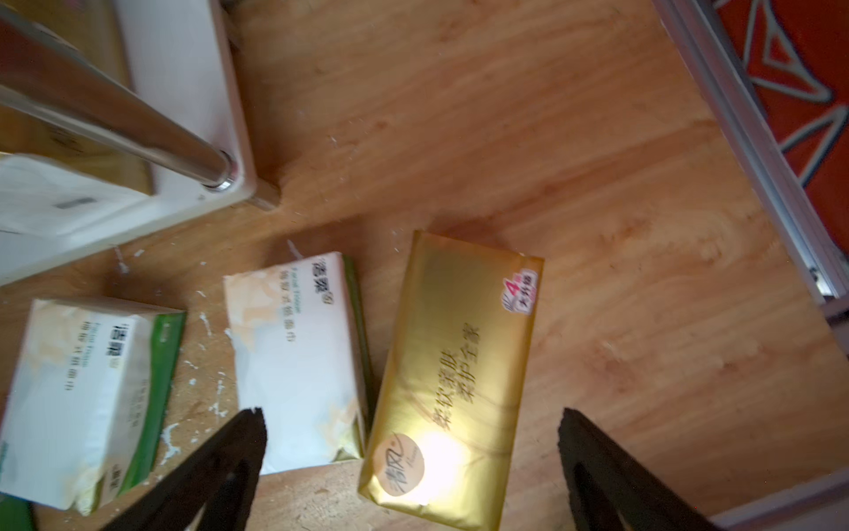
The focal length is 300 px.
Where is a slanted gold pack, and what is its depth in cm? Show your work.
Location: (443, 432)
Opposite edges: (386, 368), (520, 397)
Size in the image = √((520 - 386)² + (397 - 368)²) = 137 px
Physical size ≈ 8.3 cm
Distance from the camera = focal length · physical size / size in the image = 300 · 8.3 / 137 = 18.2 cm
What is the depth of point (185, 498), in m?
0.063
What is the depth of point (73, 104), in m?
0.126
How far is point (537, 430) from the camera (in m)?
0.238
